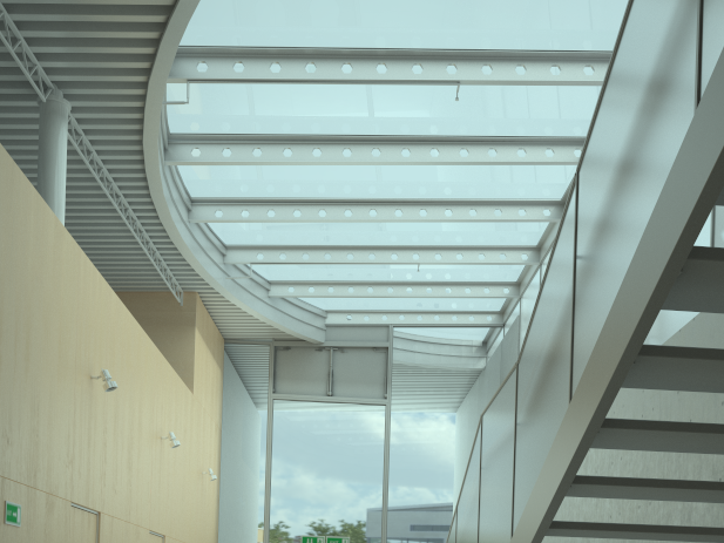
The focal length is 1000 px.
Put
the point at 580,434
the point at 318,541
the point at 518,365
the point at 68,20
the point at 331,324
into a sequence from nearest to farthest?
the point at 580,434
the point at 518,365
the point at 68,20
the point at 318,541
the point at 331,324

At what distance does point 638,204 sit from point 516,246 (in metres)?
11.2

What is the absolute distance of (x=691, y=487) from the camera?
165 inches

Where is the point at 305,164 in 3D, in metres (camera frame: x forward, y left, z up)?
(11.16, 0.56, 1.01)

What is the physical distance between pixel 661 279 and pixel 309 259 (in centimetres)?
1157

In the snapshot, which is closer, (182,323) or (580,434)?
(580,434)

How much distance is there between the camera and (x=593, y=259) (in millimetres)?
3927

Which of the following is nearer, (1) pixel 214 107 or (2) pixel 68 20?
(2) pixel 68 20

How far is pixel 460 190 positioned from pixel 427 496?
246 inches

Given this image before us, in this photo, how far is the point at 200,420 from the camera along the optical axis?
48.5 ft

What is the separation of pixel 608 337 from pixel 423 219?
30.6 ft

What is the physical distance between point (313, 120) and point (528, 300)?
5.66 m

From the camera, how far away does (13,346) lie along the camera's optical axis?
23.0 feet

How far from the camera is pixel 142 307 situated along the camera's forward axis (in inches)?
576

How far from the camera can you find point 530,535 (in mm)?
4612

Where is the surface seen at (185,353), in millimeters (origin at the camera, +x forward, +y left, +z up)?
(14440, 2439, -1131)

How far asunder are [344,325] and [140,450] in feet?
23.8

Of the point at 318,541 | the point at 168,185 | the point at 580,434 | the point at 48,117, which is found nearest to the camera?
the point at 580,434

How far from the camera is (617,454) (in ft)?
29.8

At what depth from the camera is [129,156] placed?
1028cm

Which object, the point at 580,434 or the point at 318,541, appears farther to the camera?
the point at 318,541

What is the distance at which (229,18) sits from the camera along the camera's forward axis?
29.6 feet

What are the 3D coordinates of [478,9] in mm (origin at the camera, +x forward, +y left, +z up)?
(8911, -943, 1957)
